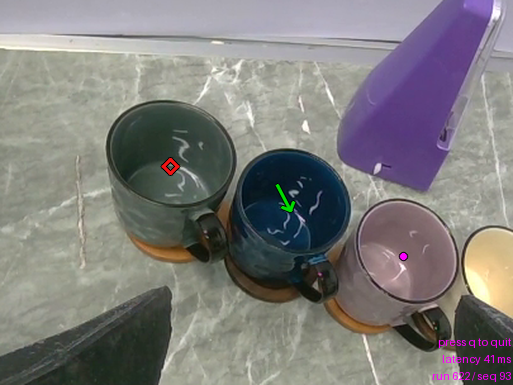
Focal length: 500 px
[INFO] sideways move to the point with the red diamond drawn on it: 0.13 m to the left.
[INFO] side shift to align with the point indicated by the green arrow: 0.03 m to the left.
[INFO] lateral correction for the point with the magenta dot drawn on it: Right.
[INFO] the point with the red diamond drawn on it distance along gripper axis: 0.24 m.
